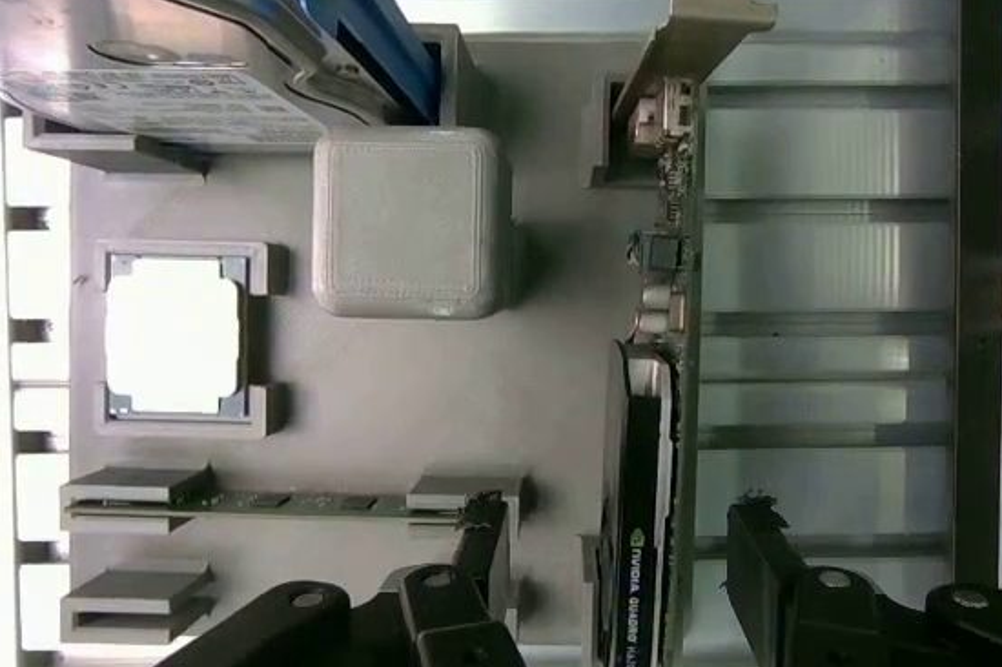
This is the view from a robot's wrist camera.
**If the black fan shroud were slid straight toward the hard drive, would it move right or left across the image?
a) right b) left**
b

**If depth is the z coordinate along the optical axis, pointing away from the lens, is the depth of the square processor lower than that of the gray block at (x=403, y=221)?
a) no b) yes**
a

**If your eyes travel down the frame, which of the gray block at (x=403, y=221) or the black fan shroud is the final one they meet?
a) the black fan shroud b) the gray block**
a

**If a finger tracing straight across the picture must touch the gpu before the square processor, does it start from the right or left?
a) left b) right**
b

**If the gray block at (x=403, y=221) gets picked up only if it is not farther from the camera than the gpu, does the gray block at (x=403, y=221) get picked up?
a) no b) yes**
b

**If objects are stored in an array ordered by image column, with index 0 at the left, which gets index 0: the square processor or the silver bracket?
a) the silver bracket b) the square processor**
b

